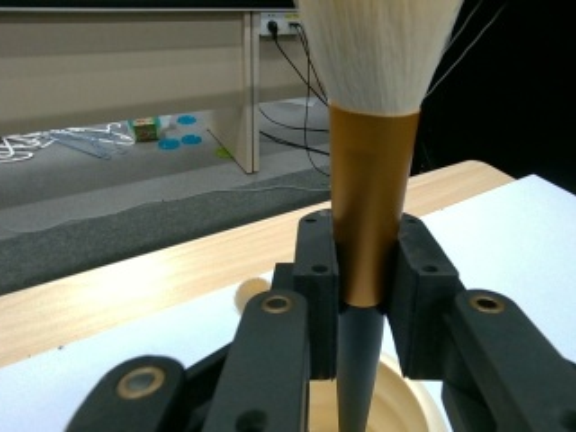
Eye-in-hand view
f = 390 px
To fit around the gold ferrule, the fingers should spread 16 mm.
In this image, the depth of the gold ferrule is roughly 76 mm.
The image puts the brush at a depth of 64 mm.
